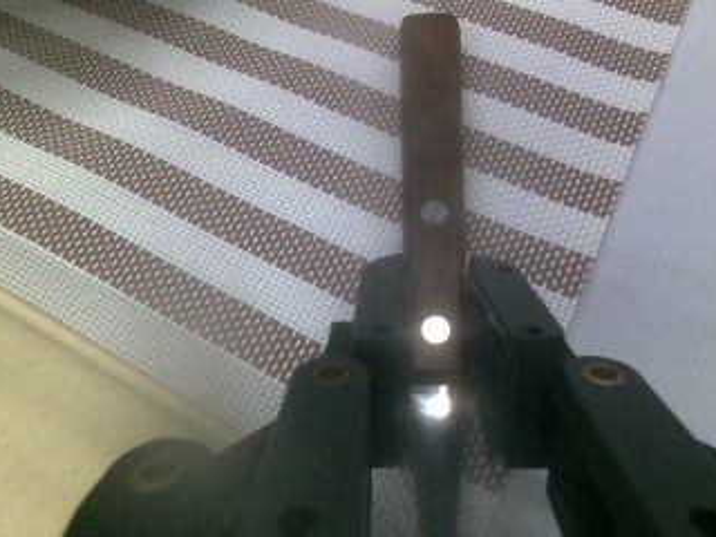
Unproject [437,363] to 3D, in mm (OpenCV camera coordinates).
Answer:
(14, 16, 83)

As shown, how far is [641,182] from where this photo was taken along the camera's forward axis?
115 millimetres

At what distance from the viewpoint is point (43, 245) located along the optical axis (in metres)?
0.126

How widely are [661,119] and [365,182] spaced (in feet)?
0.257

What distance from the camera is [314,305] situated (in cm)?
11.3

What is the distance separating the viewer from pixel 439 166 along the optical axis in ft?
0.311

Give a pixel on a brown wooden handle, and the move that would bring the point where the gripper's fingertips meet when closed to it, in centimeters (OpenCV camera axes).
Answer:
(432,168), offset (-0.2, -2.6, -1.7)

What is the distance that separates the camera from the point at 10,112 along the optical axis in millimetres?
142

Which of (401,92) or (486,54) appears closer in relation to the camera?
(401,92)

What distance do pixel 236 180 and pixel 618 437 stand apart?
104mm

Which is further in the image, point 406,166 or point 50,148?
point 50,148

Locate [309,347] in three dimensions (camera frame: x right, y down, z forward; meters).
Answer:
(-0.010, 0.018, 0.110)

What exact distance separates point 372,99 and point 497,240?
0.169 ft

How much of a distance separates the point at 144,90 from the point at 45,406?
0.086 metres

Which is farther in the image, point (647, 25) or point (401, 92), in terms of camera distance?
point (647, 25)

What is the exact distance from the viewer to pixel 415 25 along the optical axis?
10.7 centimetres

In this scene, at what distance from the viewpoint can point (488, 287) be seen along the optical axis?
0.079 meters

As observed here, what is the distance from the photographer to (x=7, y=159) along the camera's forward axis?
136 millimetres
